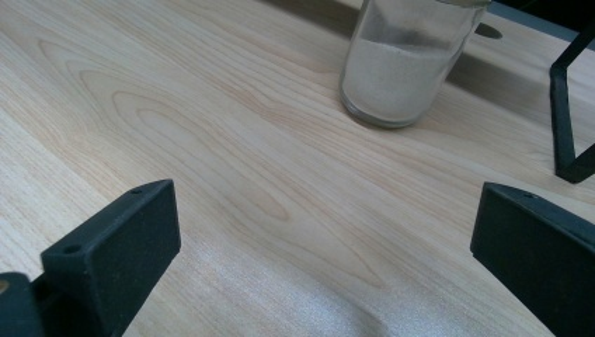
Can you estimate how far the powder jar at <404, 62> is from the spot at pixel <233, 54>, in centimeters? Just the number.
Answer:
9.7
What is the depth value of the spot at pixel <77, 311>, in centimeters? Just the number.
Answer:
4.1
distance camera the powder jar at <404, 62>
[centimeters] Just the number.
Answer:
12.1
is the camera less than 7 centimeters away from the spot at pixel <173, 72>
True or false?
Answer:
False
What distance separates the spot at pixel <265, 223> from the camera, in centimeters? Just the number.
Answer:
10.1
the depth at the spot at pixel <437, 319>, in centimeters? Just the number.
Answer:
8.9
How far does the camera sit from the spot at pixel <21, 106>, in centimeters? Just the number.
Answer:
11.7
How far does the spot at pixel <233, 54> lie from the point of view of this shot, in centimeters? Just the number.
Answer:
17.2
